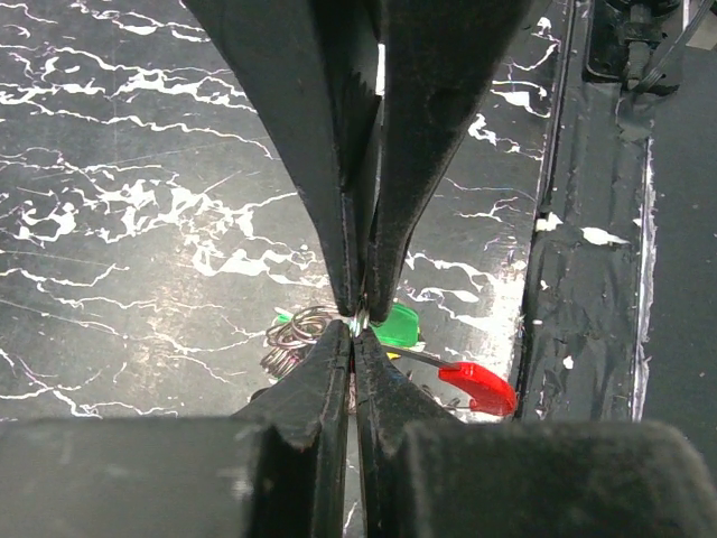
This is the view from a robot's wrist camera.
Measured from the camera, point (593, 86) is thirty-seven centimetres away.
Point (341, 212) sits eleven centimetres from the camera.
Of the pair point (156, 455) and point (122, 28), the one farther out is point (122, 28).
